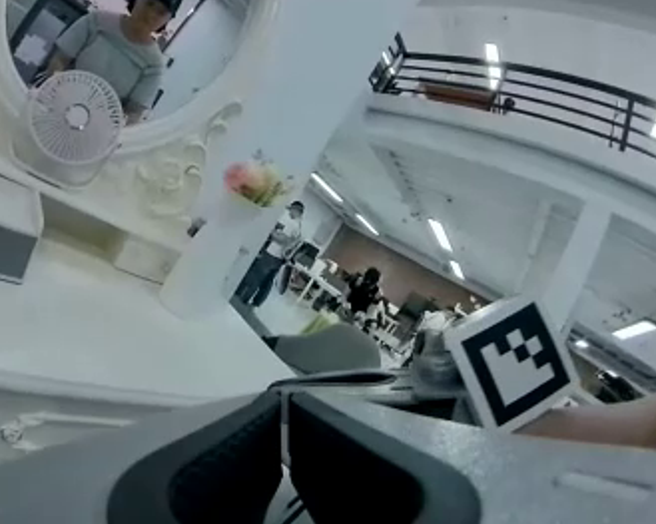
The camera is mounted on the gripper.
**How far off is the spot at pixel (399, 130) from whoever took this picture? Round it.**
306 centimeters

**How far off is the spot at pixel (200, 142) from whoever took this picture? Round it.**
58 centimeters

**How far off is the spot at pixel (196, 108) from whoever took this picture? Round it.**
54 centimeters

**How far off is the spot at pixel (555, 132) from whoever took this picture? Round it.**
222 centimeters

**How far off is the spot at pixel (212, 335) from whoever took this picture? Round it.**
51 centimeters

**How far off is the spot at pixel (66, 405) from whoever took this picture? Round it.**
21 centimeters

